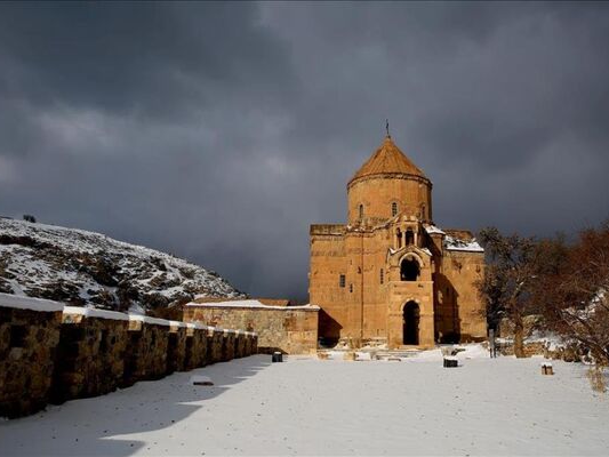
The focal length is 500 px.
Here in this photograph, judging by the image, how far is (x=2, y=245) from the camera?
178 feet

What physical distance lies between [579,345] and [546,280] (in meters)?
10.2

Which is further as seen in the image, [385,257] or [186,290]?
[186,290]

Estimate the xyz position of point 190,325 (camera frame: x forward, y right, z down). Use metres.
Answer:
(15.15, -3.46, 2.93)

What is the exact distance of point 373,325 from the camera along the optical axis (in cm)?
3532

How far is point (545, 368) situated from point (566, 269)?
12865mm

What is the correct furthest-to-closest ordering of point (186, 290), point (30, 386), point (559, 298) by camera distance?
point (186, 290) > point (559, 298) > point (30, 386)

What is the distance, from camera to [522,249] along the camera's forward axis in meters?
31.1

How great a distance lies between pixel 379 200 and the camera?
38117mm

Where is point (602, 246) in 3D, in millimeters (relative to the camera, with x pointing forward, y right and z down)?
(21352, 12876, 765)

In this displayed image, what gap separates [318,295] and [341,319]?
8.05 feet

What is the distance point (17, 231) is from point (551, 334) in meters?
60.8

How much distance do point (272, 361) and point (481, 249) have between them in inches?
847

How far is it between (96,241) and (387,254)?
2169 inches

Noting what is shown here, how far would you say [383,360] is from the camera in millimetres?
25419

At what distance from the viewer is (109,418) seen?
7.04 m

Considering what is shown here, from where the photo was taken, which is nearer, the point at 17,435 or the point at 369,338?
the point at 17,435

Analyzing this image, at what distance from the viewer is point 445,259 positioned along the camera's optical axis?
124 ft

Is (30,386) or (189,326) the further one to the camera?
(189,326)

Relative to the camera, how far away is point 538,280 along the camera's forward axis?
2827 centimetres

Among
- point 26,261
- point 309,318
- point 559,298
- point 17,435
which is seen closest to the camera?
point 17,435

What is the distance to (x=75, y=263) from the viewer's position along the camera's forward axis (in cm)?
5706

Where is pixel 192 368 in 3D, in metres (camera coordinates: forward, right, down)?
(15.55, -3.48, 4.35)
